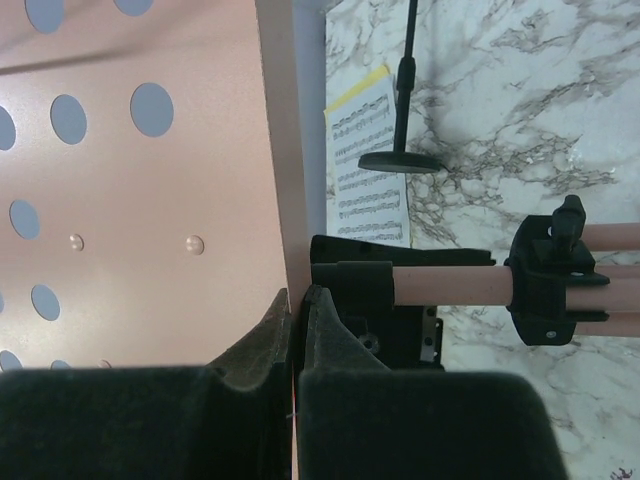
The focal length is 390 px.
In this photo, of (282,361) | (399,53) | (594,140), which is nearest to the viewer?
(282,361)

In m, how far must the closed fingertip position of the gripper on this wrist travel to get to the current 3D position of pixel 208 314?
0.046

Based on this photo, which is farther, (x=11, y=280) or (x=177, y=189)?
(x=11, y=280)

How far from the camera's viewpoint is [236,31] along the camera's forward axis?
132mm

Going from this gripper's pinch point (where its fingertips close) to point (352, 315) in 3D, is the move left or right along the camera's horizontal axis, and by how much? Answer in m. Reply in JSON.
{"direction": "right", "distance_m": 0.025}

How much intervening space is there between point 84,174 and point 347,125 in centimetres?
63.5

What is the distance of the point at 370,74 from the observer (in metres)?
0.672

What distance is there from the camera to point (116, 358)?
184mm

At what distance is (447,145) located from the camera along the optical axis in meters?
0.541

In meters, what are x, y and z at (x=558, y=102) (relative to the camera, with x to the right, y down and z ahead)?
(0.246, -0.147, 0.405)

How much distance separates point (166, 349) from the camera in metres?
0.174

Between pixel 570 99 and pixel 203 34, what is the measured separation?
0.397 meters

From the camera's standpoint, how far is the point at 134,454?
30mm

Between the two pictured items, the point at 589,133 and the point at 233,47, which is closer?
the point at 233,47

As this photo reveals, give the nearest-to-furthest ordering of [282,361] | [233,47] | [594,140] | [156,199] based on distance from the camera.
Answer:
[282,361]
[233,47]
[156,199]
[594,140]

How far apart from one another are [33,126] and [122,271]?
72mm

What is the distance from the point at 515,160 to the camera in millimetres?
453

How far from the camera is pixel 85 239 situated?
17.1cm

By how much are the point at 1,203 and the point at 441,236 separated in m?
0.501

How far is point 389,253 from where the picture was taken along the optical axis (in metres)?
0.252

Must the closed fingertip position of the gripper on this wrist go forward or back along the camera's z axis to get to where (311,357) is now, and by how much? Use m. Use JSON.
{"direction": "back", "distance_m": 0.068}

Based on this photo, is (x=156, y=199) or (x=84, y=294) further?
(x=84, y=294)

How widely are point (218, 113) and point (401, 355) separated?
199mm

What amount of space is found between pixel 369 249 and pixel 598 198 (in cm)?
27.2

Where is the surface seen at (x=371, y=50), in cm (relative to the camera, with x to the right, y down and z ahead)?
(8.3, -32.9, 66.7)

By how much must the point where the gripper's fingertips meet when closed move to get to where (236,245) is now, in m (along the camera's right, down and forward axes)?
(-0.028, -0.018, 0.003)

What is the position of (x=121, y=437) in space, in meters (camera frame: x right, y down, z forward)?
(-0.016, 0.015, 0.031)
